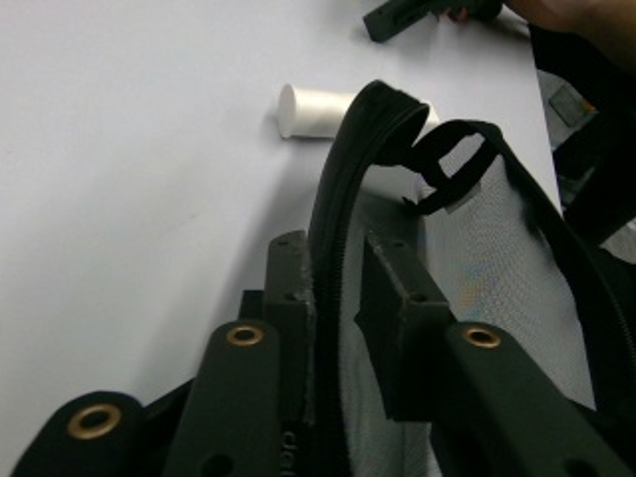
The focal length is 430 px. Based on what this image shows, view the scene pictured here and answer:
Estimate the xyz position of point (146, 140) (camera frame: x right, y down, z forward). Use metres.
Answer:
(-0.083, -0.048, 0.204)

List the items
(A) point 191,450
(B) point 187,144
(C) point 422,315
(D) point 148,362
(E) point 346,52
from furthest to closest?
(E) point 346,52, (B) point 187,144, (D) point 148,362, (C) point 422,315, (A) point 191,450

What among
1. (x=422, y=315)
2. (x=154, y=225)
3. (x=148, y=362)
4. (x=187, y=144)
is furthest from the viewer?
(x=187, y=144)

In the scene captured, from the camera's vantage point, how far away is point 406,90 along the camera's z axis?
0.948 feet

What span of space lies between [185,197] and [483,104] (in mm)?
224

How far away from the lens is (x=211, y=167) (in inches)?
8.16

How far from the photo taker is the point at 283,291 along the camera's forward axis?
85mm

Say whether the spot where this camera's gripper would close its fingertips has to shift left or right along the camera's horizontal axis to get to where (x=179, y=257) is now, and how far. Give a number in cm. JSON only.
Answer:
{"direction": "left", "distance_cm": 6.2}

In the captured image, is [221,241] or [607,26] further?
[607,26]

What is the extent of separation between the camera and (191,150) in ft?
0.686

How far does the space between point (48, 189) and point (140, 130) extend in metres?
0.052

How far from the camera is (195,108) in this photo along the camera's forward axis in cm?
22.4

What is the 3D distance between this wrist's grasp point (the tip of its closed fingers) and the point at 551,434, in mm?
68

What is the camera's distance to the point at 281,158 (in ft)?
0.735

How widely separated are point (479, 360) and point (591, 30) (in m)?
0.399

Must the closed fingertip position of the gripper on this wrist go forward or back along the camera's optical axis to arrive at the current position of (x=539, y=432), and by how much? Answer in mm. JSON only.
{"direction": "back", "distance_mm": 61}

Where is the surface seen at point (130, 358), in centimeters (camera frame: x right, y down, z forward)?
(-6.8, 4.4, 15.3)

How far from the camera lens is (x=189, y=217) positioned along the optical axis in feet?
0.623

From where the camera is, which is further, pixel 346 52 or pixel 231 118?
pixel 346 52

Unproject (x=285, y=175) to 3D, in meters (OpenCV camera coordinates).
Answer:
(-0.017, -0.032, 0.219)

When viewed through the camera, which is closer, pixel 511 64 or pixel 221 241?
pixel 221 241

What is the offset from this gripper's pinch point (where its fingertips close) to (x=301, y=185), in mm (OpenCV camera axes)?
(-13, -34, 105)

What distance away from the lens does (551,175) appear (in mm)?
288

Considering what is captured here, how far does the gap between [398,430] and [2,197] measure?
0.183 meters

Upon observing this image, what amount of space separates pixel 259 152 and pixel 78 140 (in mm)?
85

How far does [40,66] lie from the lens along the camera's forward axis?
208 millimetres

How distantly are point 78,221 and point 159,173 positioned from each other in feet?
0.137
